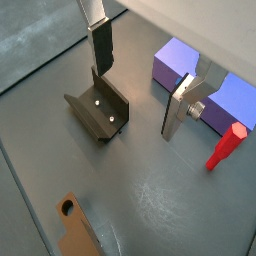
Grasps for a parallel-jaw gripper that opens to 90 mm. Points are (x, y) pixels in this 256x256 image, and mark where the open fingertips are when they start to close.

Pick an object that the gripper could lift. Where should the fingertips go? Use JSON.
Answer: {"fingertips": [[216, 131], [240, 156]]}

